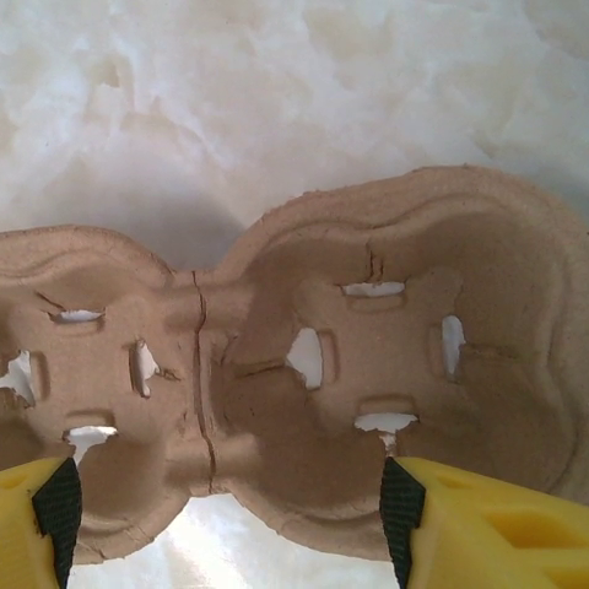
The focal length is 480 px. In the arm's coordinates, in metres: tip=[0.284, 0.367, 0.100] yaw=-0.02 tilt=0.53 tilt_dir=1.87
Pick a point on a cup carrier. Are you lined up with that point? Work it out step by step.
Cup carrier: at (228, 368)
Spot straight below the gripper: (266, 416)
Offset right in the picture: about -0.011 m
Offset up in the picture: about 0.016 m
Picture right, in the arm's axes = (cos(yaw), sin(yaw)) = (cos(-0.02), sin(-0.02)) = (1.000, -0.020)
Picture up, in the arm's axes = (-sin(yaw), cos(yaw)) = (0.020, 1.000)
Move = offset right * picture right + offset up * picture up = -0.011 * (1.000, -0.020) + 0.016 * (0.020, 1.000) = (-0.011, 0.016) m
Target = tip + move = (0.284, 0.367) + (-0.011, 0.016) = (0.273, 0.383) m
Length of the move = sqrt((-0.011)^2 + 0.016^2) = 0.019 m
Lined up (within 0.02 m)? 0.019 < 0.02, so yes
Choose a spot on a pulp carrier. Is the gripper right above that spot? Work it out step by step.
Pulp carrier: at (204, 356)
Spot straight below the gripper: (266, 416)
Offset right in the picture: about -0.016 m
Offset up in the picture: about 0.021 m
Picture right, in the arm's axes = (cos(yaw), sin(yaw)) = (cos(-0.02), sin(-0.02)) = (1.000, -0.020)
Picture up, in the arm's axes = (-sin(yaw), cos(yaw)) = (0.020, 1.000)
Move = offset right * picture right + offset up * picture up = -0.016 * (1.000, -0.020) + 0.021 * (0.020, 1.000) = (-0.016, 0.021) m
Target = tip + move = (0.284, 0.367) + (-0.016, 0.021) = (0.268, 0.388) m
Length of the move = sqrt((-0.016)^2 + 0.021^2) = 0.026 m
Lined up (within 0.02 m)? 0.026 >= 0.02, so no
